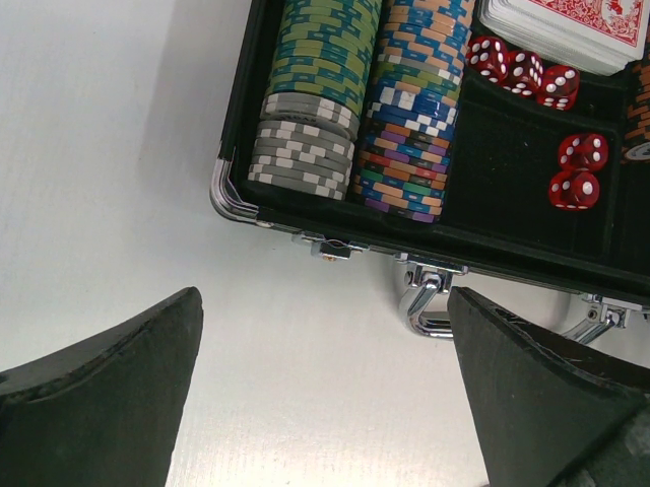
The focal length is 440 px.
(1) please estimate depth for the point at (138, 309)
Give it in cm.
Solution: 18.4
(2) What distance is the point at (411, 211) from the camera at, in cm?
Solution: 17.1
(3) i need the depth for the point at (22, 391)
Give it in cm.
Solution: 6.6
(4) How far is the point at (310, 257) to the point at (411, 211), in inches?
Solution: 2.2
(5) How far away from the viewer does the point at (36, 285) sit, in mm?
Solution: 174
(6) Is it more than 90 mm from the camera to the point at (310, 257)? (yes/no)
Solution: yes
